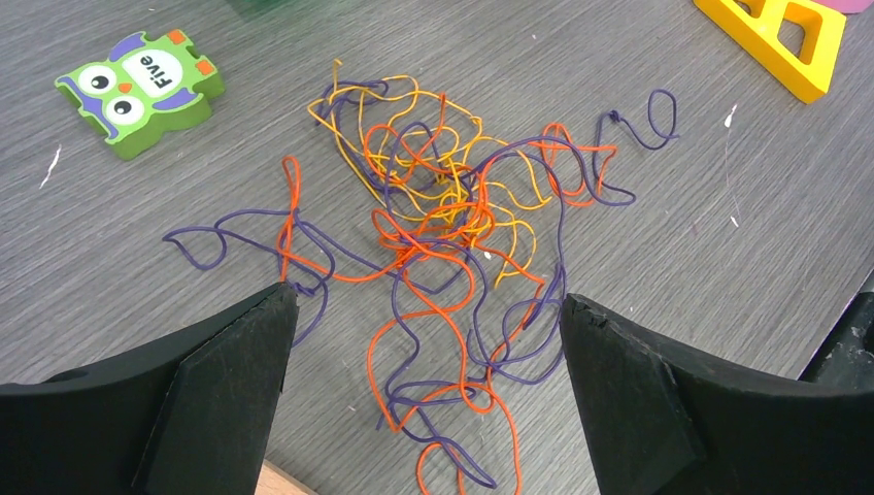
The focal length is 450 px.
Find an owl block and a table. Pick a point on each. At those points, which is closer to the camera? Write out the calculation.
Owl block: pixel (138, 92), depth ≈ 23.5 cm
Table: pixel (721, 258), depth ≈ 30.0 cm
Compare the depths: 23.5 < 30.0
Closer to the camera: owl block
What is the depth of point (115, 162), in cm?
24.0
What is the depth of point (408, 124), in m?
0.262
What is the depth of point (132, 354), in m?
0.090
